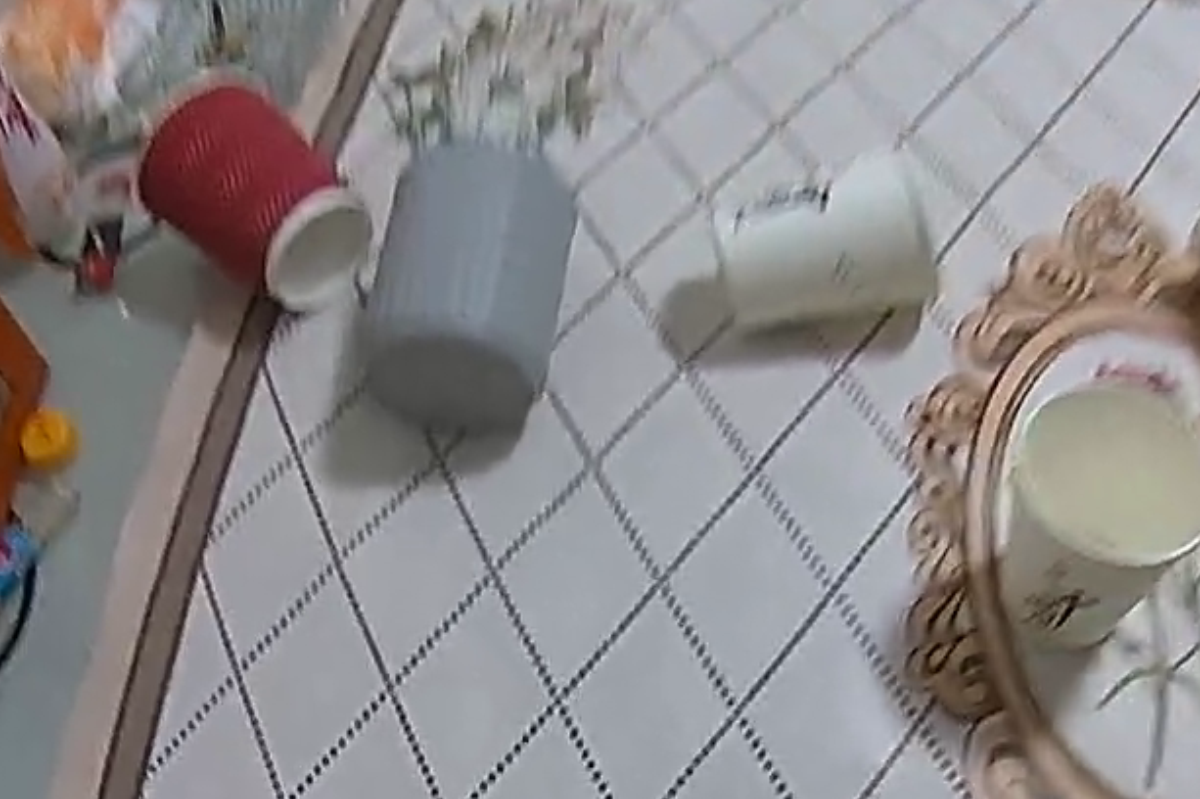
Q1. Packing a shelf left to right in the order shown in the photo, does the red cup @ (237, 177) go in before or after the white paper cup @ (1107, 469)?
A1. before

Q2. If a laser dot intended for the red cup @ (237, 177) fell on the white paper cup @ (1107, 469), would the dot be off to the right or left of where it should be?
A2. right

